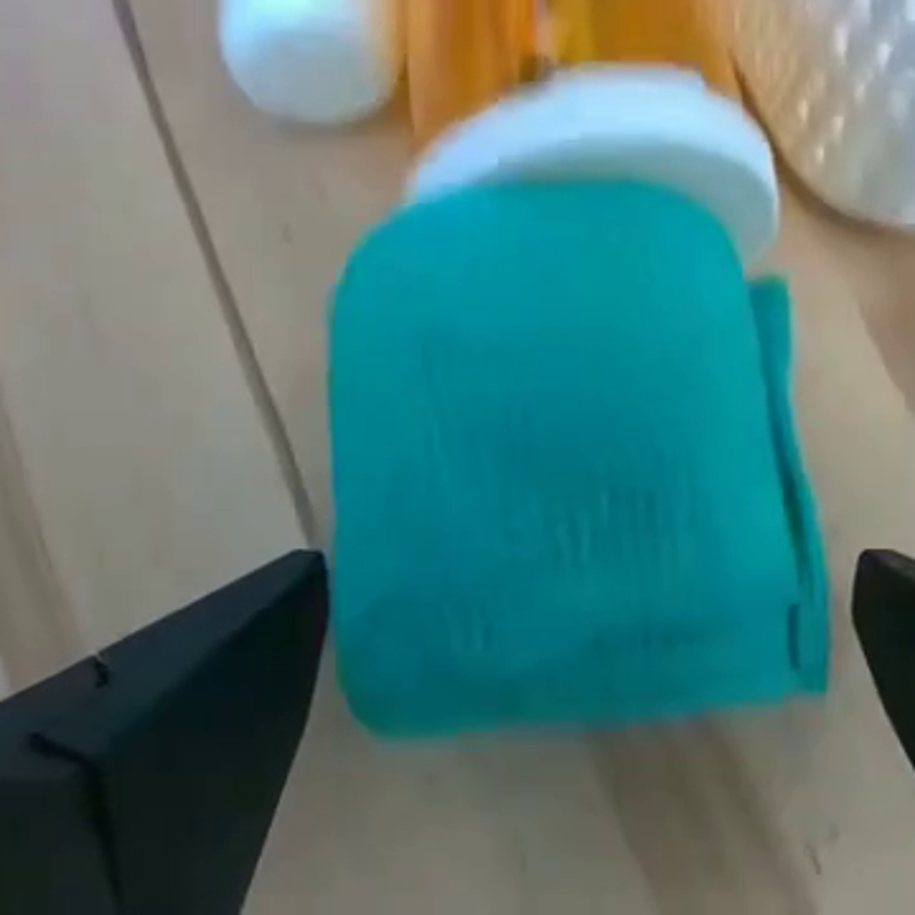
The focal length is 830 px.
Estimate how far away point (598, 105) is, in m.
0.082
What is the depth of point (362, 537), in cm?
8.6
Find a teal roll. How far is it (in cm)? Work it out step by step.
Position in the image: (565, 496)
Edges: (547, 183), (589, 723)
Span in the image = sqrt((589 - 547)^2 + (723 - 183)^2) = 542 px
Physical span: about 5.5 cm
Depth = focal length * physical span / span in the image = 830 * 5.5 / 542 = 8.4 cm
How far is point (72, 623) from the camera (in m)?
0.131
